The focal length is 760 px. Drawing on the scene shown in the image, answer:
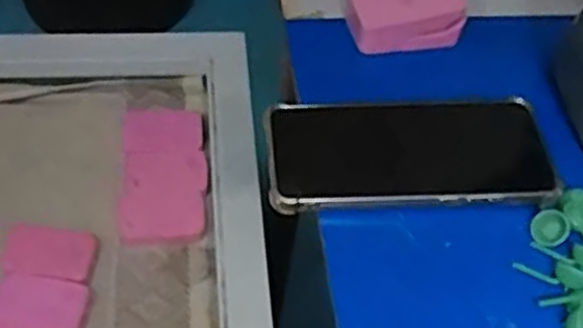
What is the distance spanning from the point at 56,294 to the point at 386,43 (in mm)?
307

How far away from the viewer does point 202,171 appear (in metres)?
0.667

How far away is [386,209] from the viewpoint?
1.424ft

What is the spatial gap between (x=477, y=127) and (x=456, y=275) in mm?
117

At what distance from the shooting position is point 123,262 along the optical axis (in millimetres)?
612

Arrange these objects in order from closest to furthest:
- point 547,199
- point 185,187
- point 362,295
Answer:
point 362,295
point 547,199
point 185,187

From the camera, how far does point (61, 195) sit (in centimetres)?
65.2

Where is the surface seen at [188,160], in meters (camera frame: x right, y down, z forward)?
(-0.091, -0.003, 0.668)

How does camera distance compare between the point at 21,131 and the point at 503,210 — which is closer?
the point at 503,210

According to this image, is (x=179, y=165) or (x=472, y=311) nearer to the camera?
(x=472, y=311)

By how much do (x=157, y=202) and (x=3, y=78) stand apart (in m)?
0.205

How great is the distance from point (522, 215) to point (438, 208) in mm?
46

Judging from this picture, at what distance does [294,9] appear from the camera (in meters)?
0.545

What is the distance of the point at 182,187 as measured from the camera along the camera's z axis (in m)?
0.653

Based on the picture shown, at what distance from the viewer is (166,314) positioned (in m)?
0.587

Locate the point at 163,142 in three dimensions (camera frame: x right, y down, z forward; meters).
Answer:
(-0.115, -0.020, 0.679)

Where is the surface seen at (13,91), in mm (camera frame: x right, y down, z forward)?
(-264, -70, 705)

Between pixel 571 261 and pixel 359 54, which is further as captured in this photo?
pixel 359 54

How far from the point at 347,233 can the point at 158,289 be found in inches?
9.24

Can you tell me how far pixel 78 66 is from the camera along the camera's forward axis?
715mm

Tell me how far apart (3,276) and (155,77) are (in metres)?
0.244

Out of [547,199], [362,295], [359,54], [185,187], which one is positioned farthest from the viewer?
[185,187]

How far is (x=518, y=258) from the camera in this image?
1.377 feet
